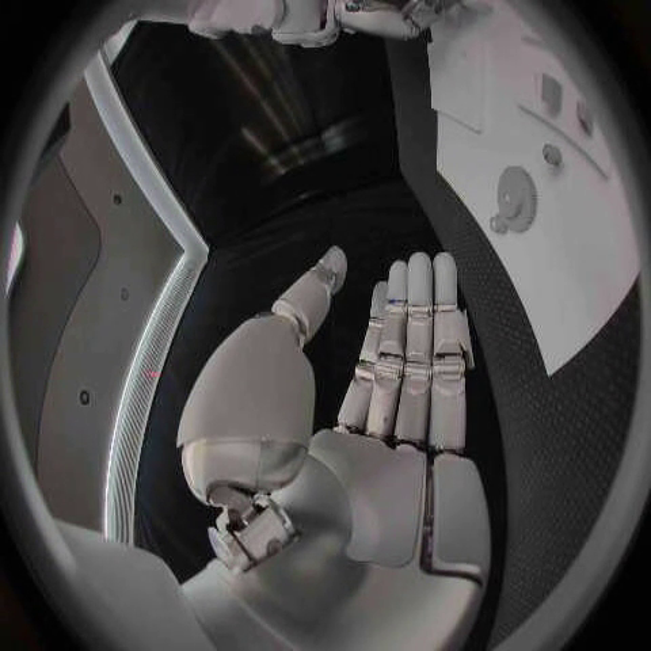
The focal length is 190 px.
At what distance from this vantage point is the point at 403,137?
0.441 meters

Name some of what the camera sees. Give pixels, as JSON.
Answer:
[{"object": "gear", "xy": [516, 200]}]

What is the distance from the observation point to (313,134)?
91.4 centimetres

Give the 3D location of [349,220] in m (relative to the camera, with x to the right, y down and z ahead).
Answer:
(0.135, -0.536, 1.093)

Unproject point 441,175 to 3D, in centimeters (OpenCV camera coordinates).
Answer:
(23.3, -24.8, 28.8)

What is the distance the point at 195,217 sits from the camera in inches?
62.73

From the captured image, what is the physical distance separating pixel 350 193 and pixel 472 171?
1.165 metres

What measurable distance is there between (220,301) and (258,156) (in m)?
0.955

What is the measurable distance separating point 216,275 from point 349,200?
1358mm

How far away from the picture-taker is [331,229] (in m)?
1.123

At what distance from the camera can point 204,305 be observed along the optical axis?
150.1cm

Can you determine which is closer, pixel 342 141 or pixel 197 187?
pixel 342 141

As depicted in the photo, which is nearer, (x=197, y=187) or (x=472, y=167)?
(x=472, y=167)

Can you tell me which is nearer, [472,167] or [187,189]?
[472,167]

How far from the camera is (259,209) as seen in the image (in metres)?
1.465

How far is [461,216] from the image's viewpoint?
25.3 cm

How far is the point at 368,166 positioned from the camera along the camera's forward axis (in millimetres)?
1026

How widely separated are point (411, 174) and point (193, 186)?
1854 mm
